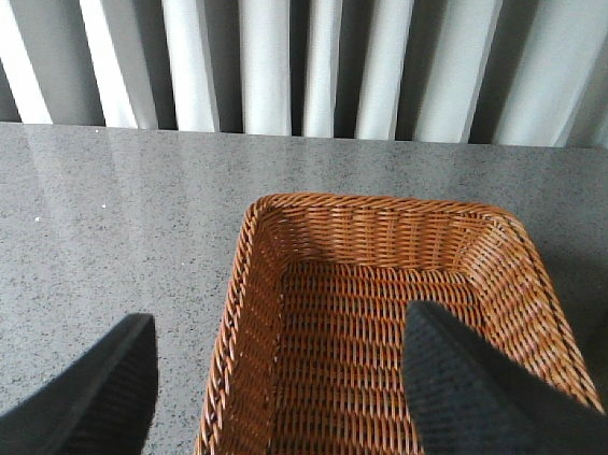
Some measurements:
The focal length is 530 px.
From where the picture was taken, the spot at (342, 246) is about 19.5 in away.
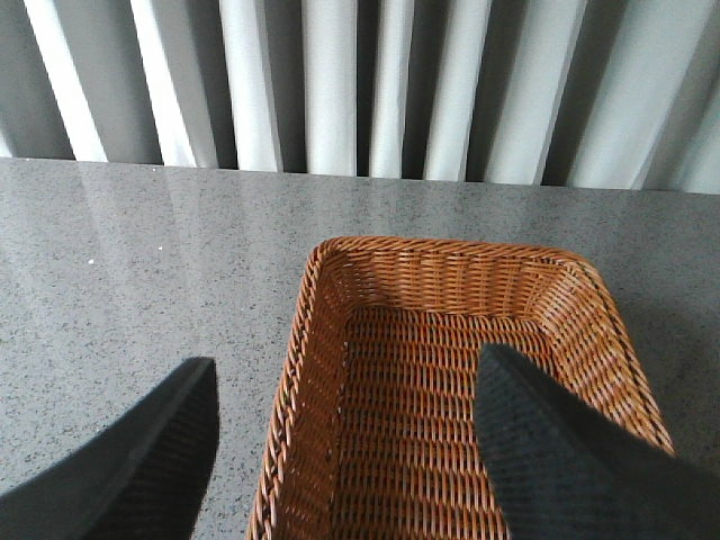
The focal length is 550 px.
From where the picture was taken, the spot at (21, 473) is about 15.1 in away.
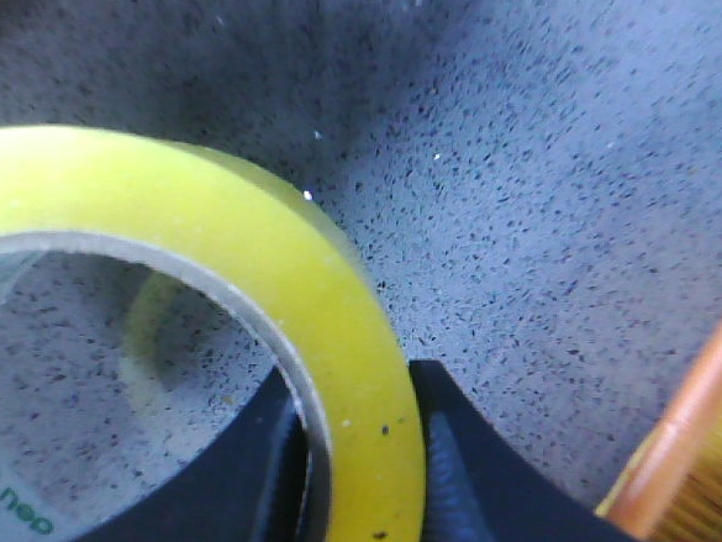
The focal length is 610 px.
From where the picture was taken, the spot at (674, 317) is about 8.7 in away.
